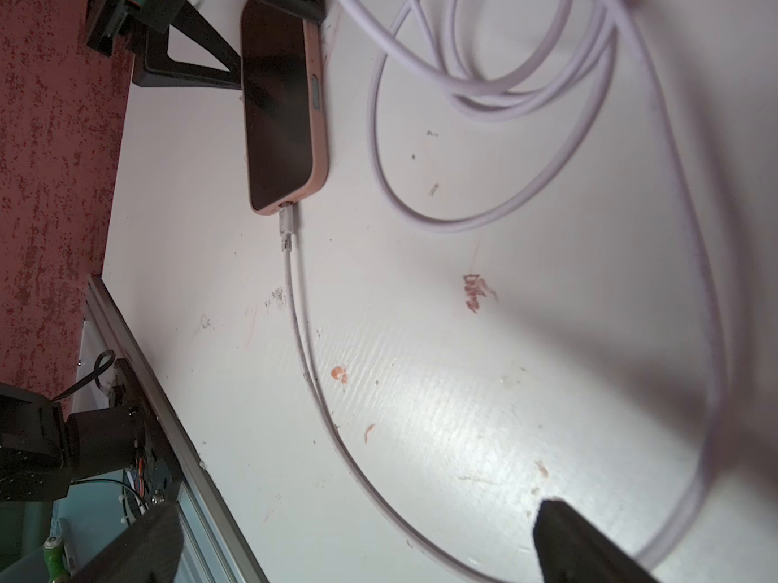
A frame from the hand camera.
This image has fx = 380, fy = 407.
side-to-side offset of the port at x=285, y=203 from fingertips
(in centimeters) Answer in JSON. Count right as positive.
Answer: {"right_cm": -4.6}
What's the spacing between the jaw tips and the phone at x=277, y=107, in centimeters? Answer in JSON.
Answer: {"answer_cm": 23.8}
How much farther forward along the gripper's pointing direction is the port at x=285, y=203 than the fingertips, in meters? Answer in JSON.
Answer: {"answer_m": 0.187}
